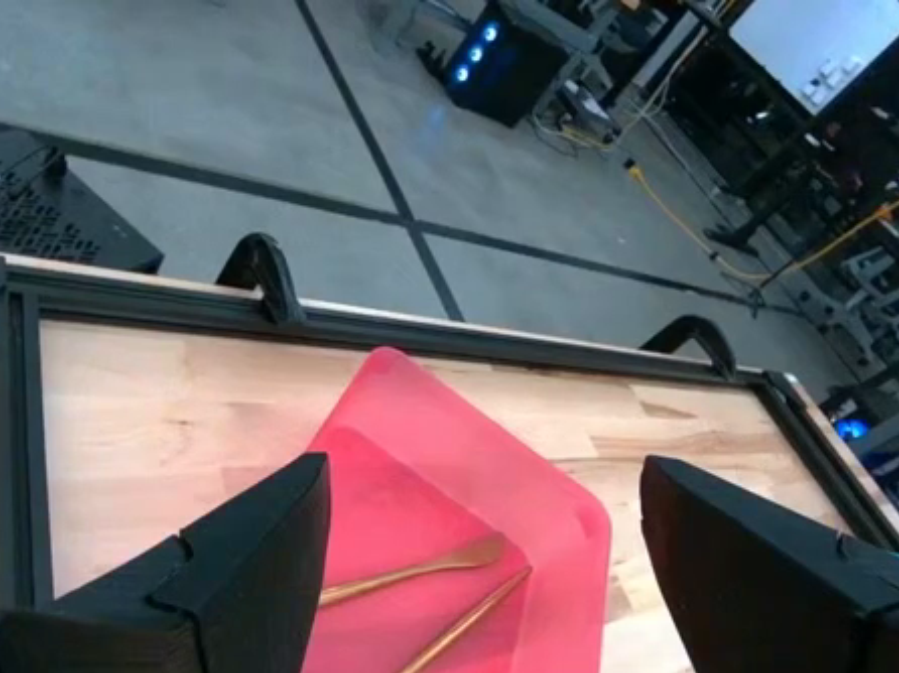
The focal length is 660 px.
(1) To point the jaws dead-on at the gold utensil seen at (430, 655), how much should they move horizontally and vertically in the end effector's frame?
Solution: It's 0.8 centimetres left and 20.7 centimetres down.
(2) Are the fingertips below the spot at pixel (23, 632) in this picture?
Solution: No.
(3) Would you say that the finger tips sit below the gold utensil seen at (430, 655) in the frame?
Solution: No.
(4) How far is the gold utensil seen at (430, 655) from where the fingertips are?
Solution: 27.3 centimetres from the fingertips.
